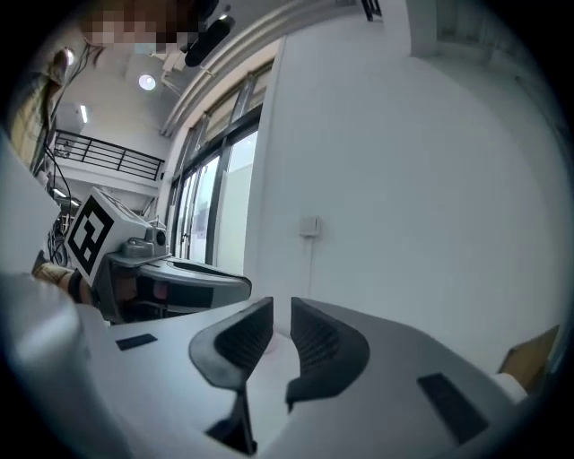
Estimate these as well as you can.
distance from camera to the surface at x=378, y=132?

About 434 mm.

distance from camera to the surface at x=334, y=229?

About 516 mm.

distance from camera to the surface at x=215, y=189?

About 1503 mm.

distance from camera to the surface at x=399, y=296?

About 358 mm.

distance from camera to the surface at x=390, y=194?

About 411 mm.

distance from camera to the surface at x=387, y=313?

About 368 mm.

